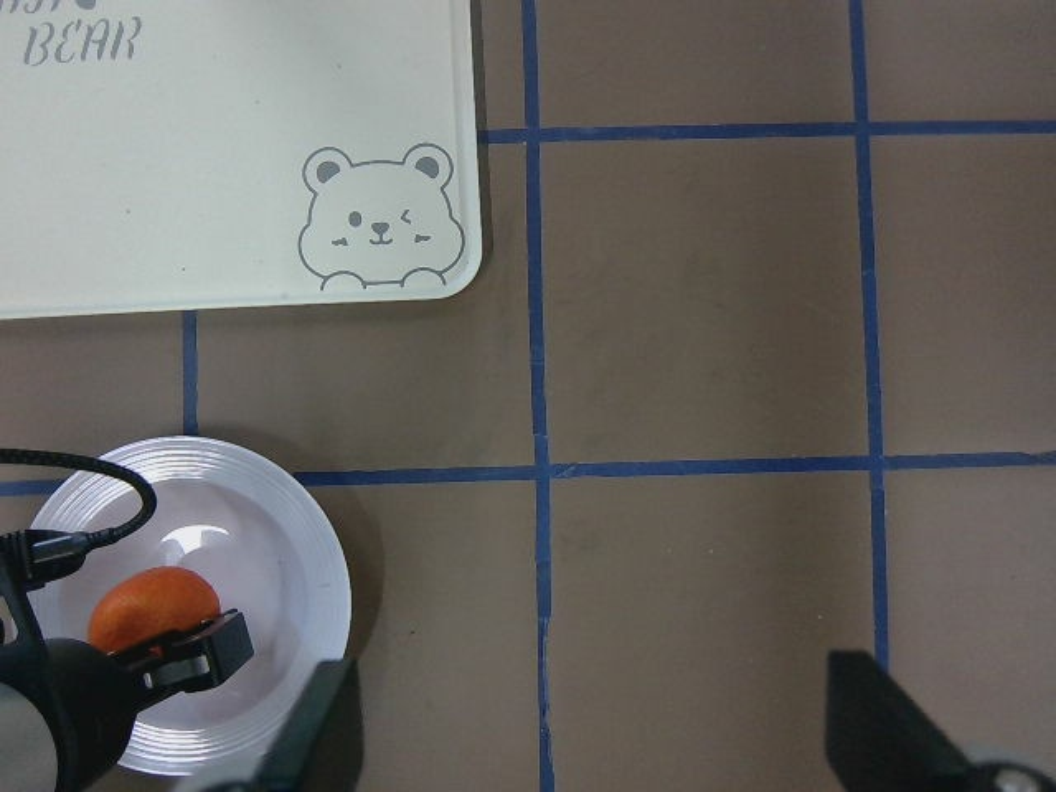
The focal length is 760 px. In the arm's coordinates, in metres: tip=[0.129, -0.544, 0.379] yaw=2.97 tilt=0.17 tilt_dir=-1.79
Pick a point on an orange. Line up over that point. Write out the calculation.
Orange: at (159, 601)
Spot straight below the gripper: (547, 520)
Offset right in the picture ≈ -0.239 m
Offset up in the picture ≈ -0.037 m
Picture right, in the arm's axes = (cos(yaw), sin(yaw)) = (cos(2.97), sin(2.97)) = (-0.985, 0.171)
Picture up, in the arm's axes = (-sin(yaw), cos(yaw)) = (-0.171, -0.985)
Move = offset right × picture right + offset up × picture up = -0.239 × (-0.985, 0.171) + (-0.037) × (-0.171, -0.985) = (0.242, -0.004) m
Target = tip + move = (0.129, -0.544) + (0.242, -0.004) = (0.371, -0.548) m
Length of the move = √(0.242² + (-0.004)²) = 0.242 m
Lined up to begin with (within 0.02 m)? 0.242 ≥ 0.02, so no
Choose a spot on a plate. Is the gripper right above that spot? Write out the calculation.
Plate: at (236, 520)
Spot straight below the gripper: (547, 520)
Offset right in the picture ≈ -0.212 m
Offset up in the picture ≈ 0.006 m
Picture right, in the arm's axes = (cos(yaw), sin(yaw)) = (cos(2.97), sin(2.97)) = (-0.985, 0.171)
Picture up, in the arm's axes = (-sin(yaw), cos(yaw)) = (-0.171, -0.985)
Move = offset right × picture right + offset up × picture up = -0.212 × (-0.985, 0.171) + 0.006 × (-0.171, -0.985) = (0.208, -0.042) m
Target = tip + move = (0.129, -0.544) + (0.208, -0.042) = (0.337, -0.586) m
Length of the move = √(0.208² + (-0.042)²) = 0.212 m
Lined up (within 0.02 m)? 0.212 ≥ 0.02, so no
